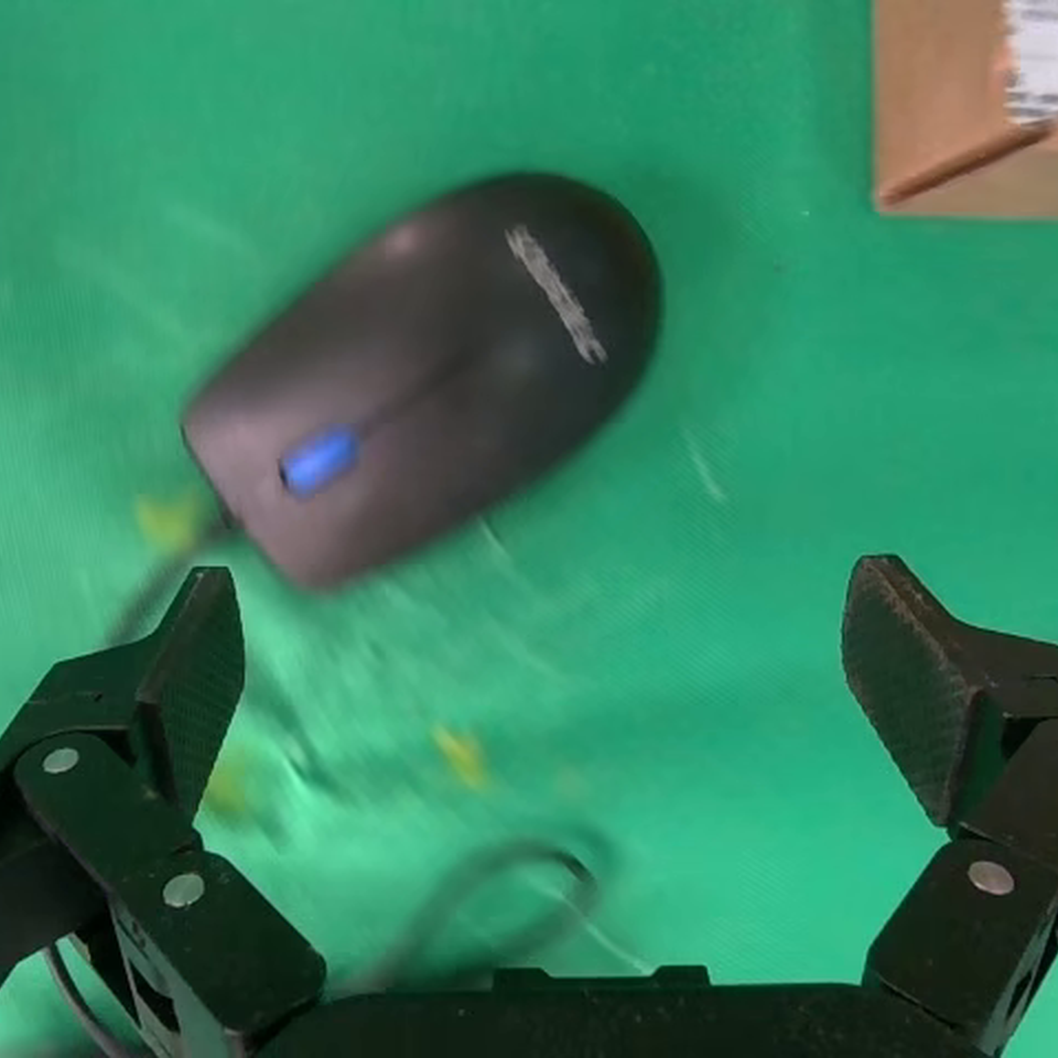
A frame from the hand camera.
In reality, the black oval mouse is 6.1cm wide.
The length of the black oval mouse is about 11.0cm.
The distance between the lens and the black oval mouse is 20.4cm.
